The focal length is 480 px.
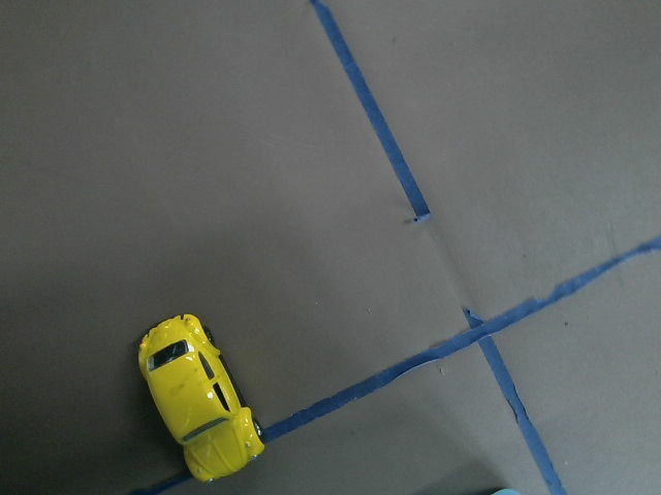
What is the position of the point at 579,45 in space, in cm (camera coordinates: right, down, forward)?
(18.2, -14.7, 34.9)

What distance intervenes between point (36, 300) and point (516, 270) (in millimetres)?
330

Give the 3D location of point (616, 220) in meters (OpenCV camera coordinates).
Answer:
(0.204, -0.019, 0.341)

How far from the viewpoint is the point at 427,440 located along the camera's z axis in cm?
32.6

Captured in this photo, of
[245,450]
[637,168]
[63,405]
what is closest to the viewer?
[245,450]

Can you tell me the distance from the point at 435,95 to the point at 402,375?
0.655 feet

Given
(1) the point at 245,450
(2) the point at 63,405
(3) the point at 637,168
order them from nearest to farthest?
1. (1) the point at 245,450
2. (2) the point at 63,405
3. (3) the point at 637,168

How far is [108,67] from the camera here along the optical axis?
33.4cm

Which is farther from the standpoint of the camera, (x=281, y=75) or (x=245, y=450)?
(x=281, y=75)

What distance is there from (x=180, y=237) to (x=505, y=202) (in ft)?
0.751

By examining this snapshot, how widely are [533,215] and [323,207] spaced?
14.9 centimetres

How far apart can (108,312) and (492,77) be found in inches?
12.39

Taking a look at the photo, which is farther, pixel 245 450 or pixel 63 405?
pixel 63 405

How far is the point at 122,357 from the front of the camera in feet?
1.051

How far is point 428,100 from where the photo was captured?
0.342 meters

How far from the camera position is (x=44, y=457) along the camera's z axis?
1.030 ft

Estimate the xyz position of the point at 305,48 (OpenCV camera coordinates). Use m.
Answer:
(-0.019, -0.141, 0.340)

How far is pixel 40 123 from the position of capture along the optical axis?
32.9 cm

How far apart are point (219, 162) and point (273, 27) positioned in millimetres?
105

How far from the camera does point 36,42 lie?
333 millimetres

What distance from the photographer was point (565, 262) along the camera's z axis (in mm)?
338

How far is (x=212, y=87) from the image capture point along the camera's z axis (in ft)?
1.102
